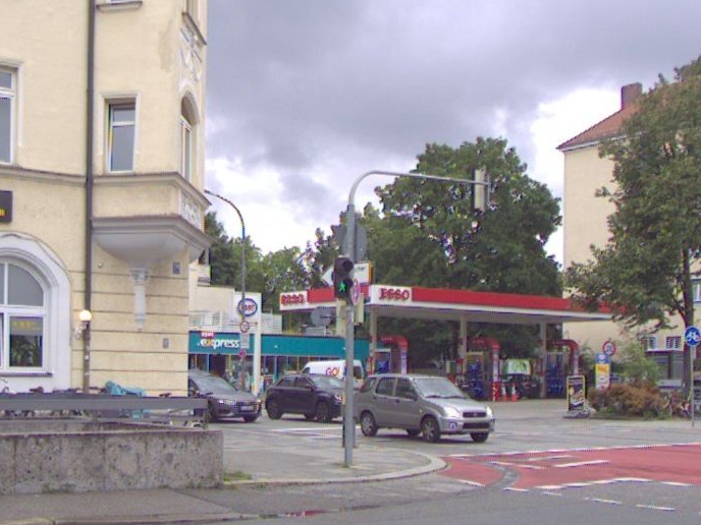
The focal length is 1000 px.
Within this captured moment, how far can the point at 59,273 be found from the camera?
20.3m

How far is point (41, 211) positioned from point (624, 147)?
32.3 metres

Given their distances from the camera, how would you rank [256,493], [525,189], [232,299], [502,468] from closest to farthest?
[256,493]
[502,468]
[232,299]
[525,189]

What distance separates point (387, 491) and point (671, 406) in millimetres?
26392

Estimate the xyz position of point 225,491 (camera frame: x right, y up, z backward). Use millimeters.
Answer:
(-1486, -2635, -11796)

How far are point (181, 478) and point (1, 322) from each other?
8.92 meters

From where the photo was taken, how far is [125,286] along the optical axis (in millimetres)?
21375

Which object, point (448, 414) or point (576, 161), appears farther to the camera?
point (576, 161)

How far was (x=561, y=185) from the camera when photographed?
7291 centimetres

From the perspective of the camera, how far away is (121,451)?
465 inches

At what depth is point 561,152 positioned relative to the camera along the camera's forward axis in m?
73.2

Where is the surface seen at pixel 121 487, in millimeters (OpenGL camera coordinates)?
(-2641, -2515, -11276)

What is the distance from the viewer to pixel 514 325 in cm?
8023

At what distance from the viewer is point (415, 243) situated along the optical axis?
80.9 metres

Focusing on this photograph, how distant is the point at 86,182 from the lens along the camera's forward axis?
20.8 metres

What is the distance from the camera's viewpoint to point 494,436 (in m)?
23.1

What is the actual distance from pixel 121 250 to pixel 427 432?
8.22 metres

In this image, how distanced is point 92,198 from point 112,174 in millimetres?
654

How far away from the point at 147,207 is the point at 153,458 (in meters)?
9.53

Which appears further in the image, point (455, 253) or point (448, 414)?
point (455, 253)

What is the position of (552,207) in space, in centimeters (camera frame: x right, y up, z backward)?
(1437, 379, -7922)

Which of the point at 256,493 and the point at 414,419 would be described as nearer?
the point at 256,493

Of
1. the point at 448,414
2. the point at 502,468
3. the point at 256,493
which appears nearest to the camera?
the point at 256,493
